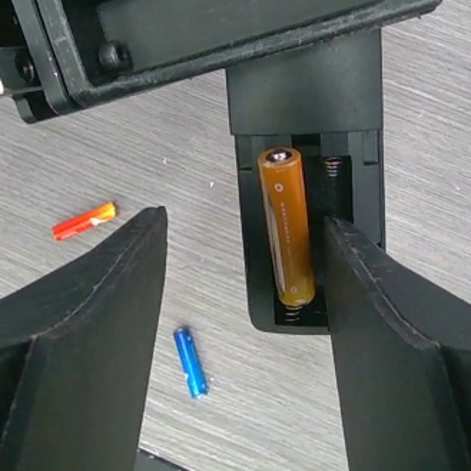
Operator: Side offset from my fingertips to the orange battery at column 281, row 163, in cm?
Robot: 0.9 centimeters to the right
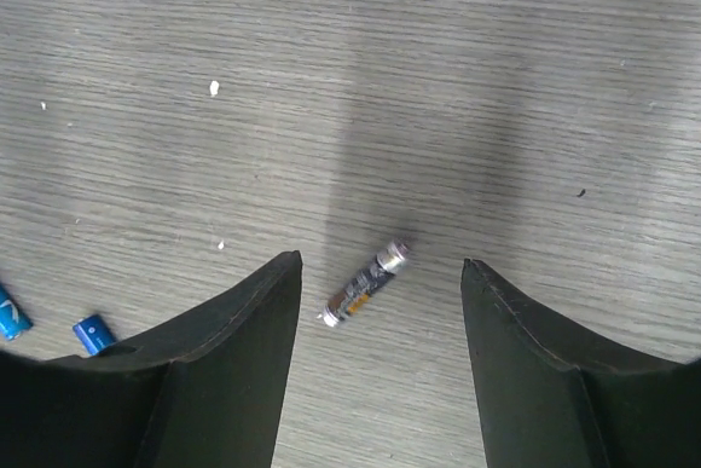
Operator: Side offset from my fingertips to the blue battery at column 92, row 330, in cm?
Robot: 13.0 centimeters to the left
